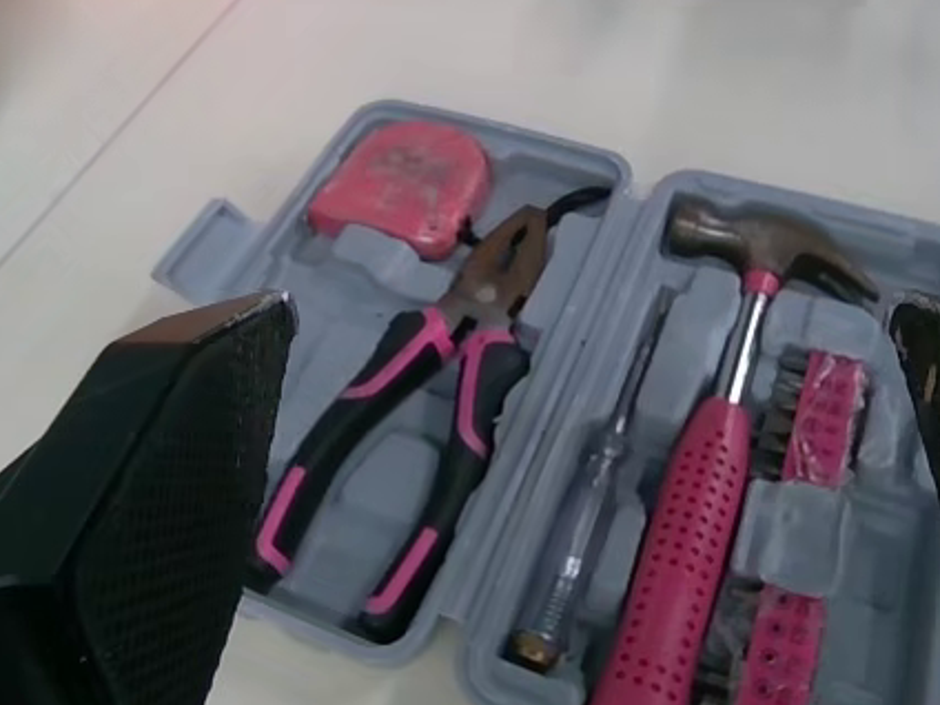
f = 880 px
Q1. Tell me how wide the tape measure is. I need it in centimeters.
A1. ~5.9 centimetres

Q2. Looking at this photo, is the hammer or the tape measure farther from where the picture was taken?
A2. the tape measure

